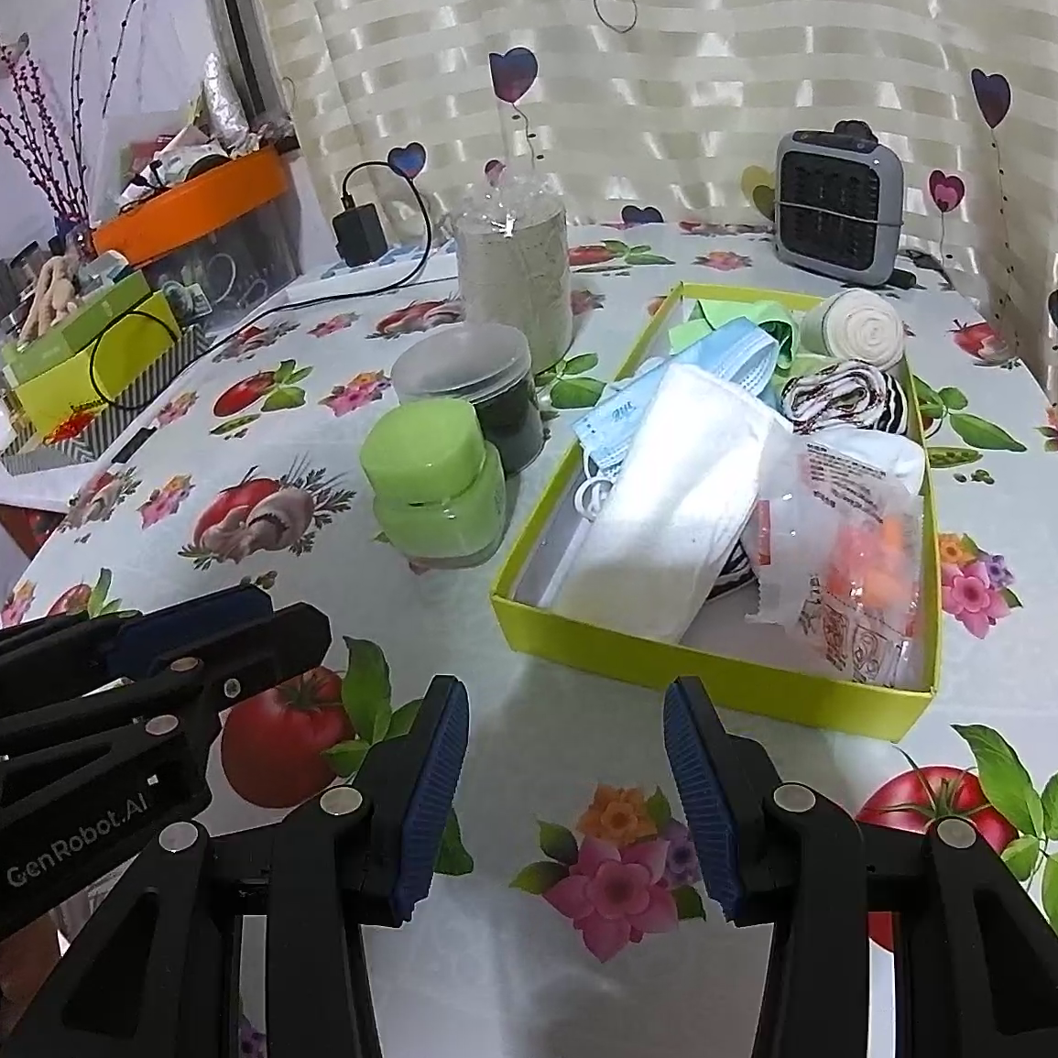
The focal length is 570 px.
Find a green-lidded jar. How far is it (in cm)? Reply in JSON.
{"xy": [434, 475], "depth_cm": 20.9}
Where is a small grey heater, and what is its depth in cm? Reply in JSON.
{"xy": [841, 186], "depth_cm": 35.2}
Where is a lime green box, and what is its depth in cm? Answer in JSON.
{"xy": [759, 678], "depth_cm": 16.3}
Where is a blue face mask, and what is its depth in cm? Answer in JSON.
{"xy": [735, 351], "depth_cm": 19.1}
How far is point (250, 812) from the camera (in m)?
0.180
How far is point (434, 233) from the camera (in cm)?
62.8
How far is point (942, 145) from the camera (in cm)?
37.6
